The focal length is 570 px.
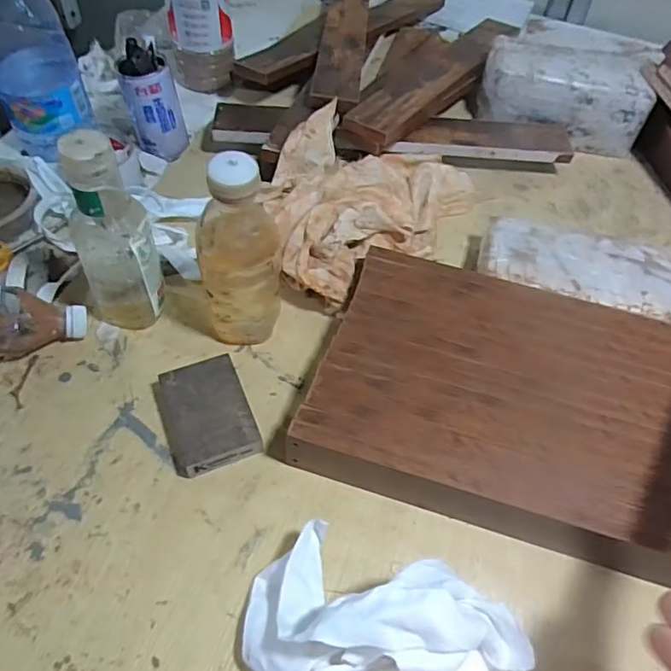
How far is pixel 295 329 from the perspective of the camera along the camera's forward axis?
2.003 feet

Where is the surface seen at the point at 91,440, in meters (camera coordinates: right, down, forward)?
(-0.221, 0.096, 0.519)

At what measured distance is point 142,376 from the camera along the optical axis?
0.566 m

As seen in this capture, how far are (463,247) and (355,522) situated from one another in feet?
1.209

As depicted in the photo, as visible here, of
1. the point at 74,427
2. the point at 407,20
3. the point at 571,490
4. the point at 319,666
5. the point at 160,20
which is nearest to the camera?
the point at 319,666

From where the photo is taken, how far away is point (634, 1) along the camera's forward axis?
3.390 ft

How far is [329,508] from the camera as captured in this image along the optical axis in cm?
50.0

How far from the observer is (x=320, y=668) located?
1.237ft

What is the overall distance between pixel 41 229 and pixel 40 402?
0.752ft

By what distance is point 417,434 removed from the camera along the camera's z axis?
479mm

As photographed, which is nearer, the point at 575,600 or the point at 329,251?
the point at 575,600

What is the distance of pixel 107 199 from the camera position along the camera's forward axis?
0.476 metres

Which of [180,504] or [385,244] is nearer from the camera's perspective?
[180,504]

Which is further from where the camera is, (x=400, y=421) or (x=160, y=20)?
(x=160, y=20)

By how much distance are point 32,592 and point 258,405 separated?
0.770 feet

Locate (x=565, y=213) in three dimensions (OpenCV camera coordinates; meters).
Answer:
(0.299, -0.158, 0.744)

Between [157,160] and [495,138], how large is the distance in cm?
44.9

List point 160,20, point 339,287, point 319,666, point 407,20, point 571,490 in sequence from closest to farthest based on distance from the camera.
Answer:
point 319,666 → point 571,490 → point 339,287 → point 160,20 → point 407,20

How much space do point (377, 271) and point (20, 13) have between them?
1.607 feet

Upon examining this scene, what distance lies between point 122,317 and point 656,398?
510mm

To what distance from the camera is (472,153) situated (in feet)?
2.452

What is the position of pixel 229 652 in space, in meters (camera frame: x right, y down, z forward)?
(-0.080, 0.240, 0.432)

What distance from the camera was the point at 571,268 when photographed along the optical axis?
1.980ft
